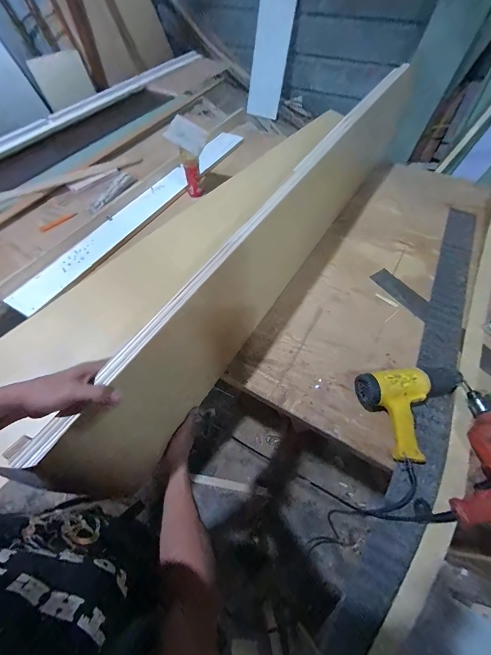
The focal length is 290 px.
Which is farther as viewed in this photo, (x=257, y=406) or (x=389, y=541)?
(x=257, y=406)

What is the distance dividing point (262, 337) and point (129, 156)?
3.599 ft

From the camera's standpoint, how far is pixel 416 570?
55.0 centimetres

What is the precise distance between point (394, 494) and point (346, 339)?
367 millimetres

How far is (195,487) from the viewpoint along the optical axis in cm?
129.4

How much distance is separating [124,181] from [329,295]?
964 mm

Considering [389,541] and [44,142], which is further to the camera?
[44,142]

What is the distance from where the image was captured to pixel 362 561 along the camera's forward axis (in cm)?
64.2

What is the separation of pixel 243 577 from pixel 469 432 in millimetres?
1028

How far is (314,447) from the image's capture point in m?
1.345

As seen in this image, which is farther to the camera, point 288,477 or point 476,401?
point 288,477

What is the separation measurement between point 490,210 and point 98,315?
1.355 metres

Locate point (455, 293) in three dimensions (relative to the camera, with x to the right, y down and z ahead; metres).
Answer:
(0.623, -0.101, 0.860)

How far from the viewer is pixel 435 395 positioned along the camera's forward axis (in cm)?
68.9

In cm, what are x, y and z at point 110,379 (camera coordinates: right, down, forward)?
(-18.8, 7.2, 40.2)

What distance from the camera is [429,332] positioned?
78.1cm

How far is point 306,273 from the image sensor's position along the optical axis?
36.24 inches

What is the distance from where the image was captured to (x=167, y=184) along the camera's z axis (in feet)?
3.849

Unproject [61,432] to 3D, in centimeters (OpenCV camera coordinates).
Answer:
(-22.9, 13.0, 36.1)

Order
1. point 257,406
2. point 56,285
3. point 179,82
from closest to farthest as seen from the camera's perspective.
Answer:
point 56,285, point 257,406, point 179,82

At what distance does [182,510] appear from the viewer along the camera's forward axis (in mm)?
514

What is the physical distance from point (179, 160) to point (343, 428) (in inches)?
45.89

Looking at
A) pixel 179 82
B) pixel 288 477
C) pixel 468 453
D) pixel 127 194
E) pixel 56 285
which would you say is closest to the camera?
pixel 468 453
